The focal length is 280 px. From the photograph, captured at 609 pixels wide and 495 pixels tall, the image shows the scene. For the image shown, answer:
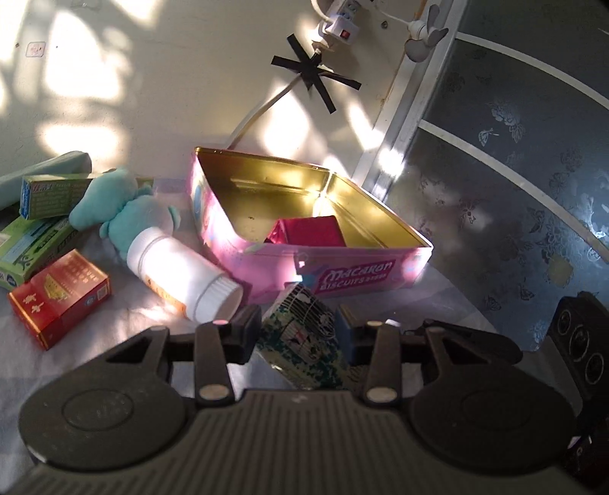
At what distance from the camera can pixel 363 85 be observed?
577mm

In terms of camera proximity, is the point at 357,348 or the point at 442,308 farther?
the point at 442,308

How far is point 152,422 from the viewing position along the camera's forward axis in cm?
4.7

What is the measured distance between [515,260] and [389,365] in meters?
0.59

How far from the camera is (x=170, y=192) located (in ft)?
1.38

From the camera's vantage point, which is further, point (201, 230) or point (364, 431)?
point (201, 230)

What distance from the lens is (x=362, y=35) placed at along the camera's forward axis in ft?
1.60

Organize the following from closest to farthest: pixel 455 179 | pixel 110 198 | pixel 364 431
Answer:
pixel 364 431 < pixel 110 198 < pixel 455 179

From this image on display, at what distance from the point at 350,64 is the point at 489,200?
0.42 metres

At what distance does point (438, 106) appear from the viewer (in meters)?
0.58

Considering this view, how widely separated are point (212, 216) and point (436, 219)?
54.2cm

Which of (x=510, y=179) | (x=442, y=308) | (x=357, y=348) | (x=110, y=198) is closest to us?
(x=357, y=348)

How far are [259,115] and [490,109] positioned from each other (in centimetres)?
51.0

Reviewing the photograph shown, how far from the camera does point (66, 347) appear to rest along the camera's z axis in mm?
153

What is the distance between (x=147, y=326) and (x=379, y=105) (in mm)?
693

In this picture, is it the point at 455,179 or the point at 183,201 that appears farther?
the point at 455,179

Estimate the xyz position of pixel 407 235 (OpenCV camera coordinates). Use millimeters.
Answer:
(177, -15, 435)

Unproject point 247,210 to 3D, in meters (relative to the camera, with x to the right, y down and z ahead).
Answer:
(-0.080, -0.055, 0.450)

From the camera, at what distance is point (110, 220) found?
24.3 cm

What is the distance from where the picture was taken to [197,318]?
0.690 ft

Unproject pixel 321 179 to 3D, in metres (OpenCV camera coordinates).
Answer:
(0.050, -0.140, 0.597)

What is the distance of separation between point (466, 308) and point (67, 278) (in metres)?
0.54

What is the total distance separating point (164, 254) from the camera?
0.732 feet
